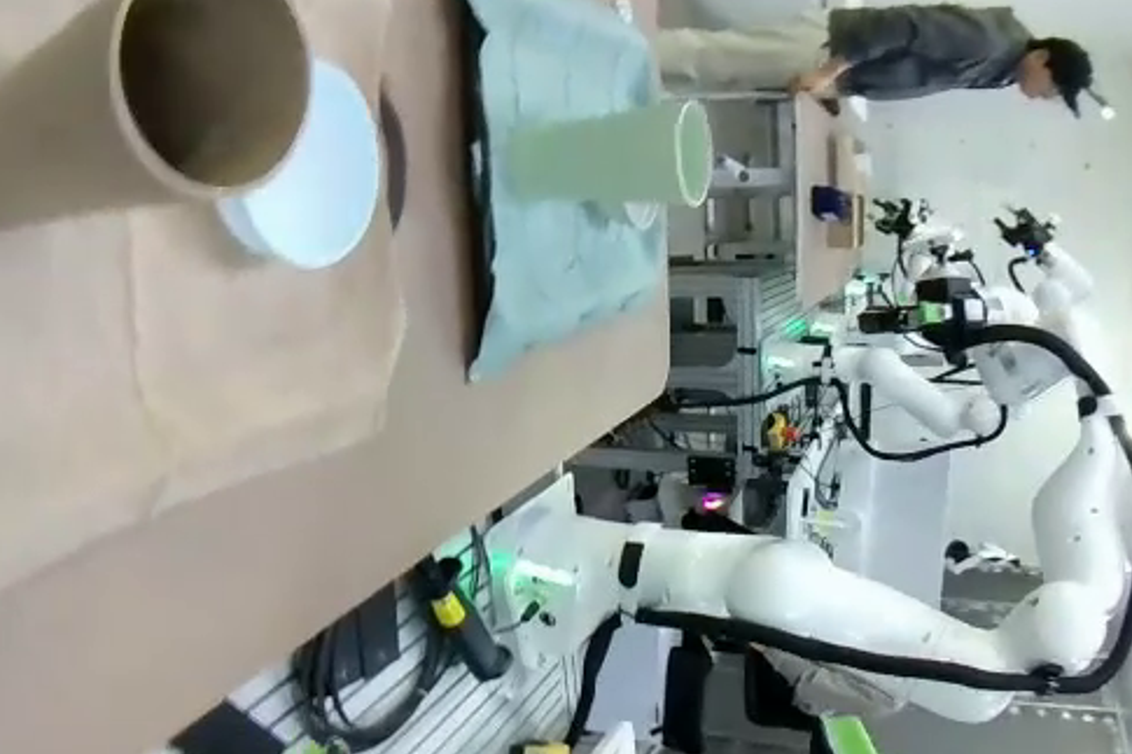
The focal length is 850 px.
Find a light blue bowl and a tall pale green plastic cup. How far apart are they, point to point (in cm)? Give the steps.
Light blue bowl: pixel (309, 213), depth ≈ 41.1 cm
Tall pale green plastic cup: pixel (647, 155), depth ≈ 63.7 cm
Offset in the image plane ≈ 21.3 cm
Depth offset = 63.7 − 41.1 = 22.6 cm
Total distance = √(offset in the image plane² + depth offset²) = √(21.3² + 22.6²) = 31.1 cm
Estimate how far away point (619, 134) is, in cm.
63.9
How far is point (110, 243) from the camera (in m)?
0.344
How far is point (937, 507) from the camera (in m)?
2.317
